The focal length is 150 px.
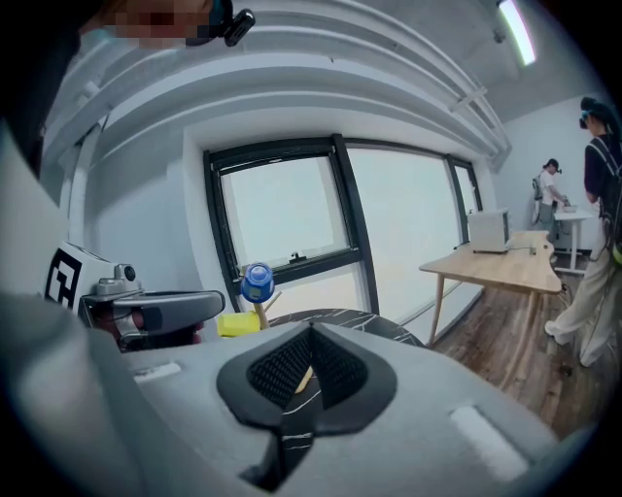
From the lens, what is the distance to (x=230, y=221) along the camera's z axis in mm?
876

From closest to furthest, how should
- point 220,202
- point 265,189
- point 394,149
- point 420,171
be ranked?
point 220,202, point 265,189, point 394,149, point 420,171

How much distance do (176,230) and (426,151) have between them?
227.1 centimetres

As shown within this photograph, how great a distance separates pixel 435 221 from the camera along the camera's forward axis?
1313mm

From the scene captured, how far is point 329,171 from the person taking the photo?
1.010 m

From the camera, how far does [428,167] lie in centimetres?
129.5

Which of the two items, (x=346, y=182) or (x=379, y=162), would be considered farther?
(x=379, y=162)

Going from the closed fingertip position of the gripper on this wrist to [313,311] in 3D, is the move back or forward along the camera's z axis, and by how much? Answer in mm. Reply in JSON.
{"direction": "forward", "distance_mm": 601}

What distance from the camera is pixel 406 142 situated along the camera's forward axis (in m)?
1.107

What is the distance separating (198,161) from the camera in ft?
2.127

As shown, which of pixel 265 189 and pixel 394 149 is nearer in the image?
pixel 265 189

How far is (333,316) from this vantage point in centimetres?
61.4

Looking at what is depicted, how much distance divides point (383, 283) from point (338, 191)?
82.2 centimetres

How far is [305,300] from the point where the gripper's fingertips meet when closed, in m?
0.939

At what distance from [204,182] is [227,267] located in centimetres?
53.7

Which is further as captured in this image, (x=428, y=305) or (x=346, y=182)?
(x=428, y=305)

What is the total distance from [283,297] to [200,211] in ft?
2.371

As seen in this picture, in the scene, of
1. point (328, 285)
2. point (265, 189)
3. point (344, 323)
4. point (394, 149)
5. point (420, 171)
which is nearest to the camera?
point (344, 323)

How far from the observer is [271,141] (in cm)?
85.6

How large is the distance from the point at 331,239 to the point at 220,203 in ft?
2.559

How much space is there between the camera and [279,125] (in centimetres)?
72.4

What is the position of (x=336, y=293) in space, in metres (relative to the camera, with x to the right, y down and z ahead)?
(0.179, 0.329, 1.048)

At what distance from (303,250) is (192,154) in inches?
35.18

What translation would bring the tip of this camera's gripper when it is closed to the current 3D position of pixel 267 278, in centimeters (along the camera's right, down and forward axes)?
(-7.0, -0.3, 13.7)

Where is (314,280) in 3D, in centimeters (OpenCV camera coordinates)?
(1.3, 21.5, 100.2)

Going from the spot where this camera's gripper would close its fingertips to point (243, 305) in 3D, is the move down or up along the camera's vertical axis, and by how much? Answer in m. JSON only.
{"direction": "down", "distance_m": 0.310}

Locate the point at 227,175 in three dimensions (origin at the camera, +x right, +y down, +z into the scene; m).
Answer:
(-0.571, -0.501, 0.848)
